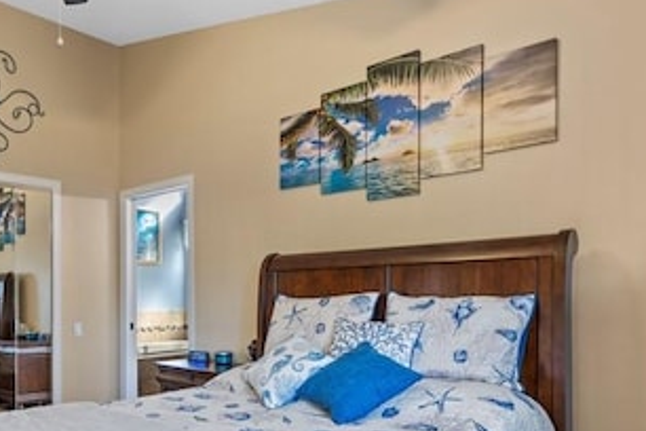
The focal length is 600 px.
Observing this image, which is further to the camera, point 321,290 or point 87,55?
point 87,55

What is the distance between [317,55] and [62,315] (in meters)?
2.81

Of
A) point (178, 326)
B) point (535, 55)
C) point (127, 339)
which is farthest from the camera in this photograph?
point (178, 326)

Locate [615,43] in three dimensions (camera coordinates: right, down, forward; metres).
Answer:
(1.25, -0.74, 3.17)

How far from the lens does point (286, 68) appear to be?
13.7 ft

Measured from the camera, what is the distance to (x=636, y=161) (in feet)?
10.0

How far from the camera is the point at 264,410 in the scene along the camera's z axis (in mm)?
2477

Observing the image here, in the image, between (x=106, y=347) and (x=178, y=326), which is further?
(x=178, y=326)

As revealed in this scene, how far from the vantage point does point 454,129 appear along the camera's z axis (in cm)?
348

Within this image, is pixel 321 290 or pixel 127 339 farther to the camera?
pixel 127 339

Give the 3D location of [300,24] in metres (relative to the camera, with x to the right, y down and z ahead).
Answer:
(-0.19, -1.21, 4.15)

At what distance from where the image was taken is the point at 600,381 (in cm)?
300

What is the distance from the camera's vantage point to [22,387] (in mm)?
4315

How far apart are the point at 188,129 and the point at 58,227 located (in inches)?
53.0

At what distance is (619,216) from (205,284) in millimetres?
2558

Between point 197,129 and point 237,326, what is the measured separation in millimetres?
1530

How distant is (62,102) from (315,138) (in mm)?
2265

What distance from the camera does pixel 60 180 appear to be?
4.69 meters

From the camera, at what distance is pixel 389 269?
11.1 feet

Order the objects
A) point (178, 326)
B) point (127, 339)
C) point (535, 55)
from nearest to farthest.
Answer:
point (535, 55), point (127, 339), point (178, 326)

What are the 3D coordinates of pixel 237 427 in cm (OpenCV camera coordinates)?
(-32, 79, 215)

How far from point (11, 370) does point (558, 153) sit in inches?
157

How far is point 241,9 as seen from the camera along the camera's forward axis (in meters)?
4.30
